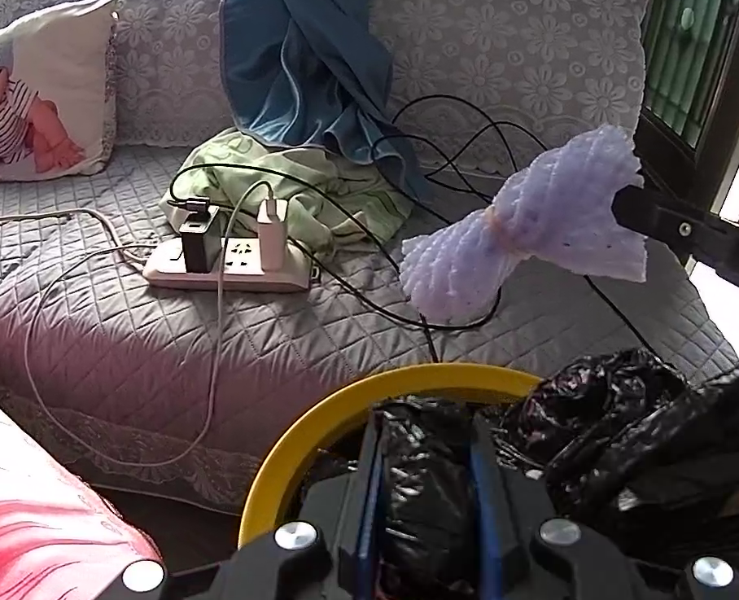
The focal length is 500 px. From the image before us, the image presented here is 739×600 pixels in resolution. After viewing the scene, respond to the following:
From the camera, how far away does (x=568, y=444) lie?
4.29 inches

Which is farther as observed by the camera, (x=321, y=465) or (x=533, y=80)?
(x=533, y=80)

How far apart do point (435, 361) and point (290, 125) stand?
16.55 inches

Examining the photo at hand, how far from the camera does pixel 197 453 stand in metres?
0.542

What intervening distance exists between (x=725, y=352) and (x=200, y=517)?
2.433 ft

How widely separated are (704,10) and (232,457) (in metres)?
1.269

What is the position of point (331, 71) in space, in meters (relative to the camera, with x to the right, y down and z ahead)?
(-0.071, -0.388, 0.789)

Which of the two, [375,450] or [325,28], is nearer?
[375,450]

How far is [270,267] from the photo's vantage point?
21.80 inches

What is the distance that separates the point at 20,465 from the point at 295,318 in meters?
0.314

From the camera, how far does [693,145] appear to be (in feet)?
3.011

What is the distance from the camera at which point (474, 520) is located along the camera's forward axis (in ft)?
0.304

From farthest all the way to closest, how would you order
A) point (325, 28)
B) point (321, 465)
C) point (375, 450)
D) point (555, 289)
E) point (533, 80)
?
point (533, 80) → point (325, 28) → point (555, 289) → point (321, 465) → point (375, 450)

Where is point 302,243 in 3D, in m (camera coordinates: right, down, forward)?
(-0.082, -0.069, 0.603)

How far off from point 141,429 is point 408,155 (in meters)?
0.532

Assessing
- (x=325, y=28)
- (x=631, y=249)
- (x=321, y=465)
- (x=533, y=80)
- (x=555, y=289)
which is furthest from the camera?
(x=533, y=80)

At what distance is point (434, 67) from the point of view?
0.851m

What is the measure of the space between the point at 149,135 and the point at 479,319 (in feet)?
2.692

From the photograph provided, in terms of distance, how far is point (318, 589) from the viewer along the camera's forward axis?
0.070 metres

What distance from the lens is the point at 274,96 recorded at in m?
0.769

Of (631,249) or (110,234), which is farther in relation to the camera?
(110,234)

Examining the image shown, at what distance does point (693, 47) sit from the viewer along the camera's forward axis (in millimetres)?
884

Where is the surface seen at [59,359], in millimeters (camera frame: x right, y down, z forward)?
(-369, 66, 508)
